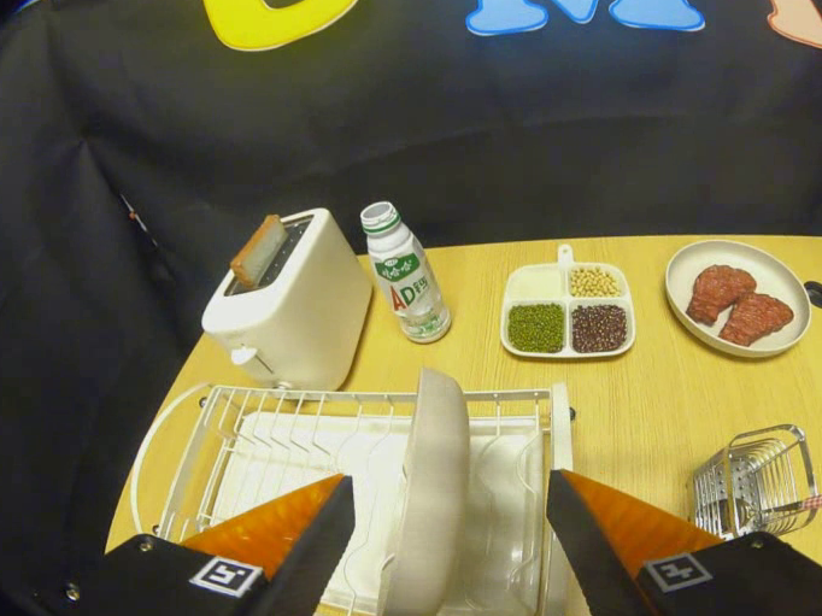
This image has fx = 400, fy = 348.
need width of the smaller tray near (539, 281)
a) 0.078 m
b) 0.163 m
b
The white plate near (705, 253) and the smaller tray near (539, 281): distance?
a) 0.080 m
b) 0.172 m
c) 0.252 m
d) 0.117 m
c
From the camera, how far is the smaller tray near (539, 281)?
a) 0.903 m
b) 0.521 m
b
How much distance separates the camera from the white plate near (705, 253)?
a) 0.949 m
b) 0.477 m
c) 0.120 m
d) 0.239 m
b
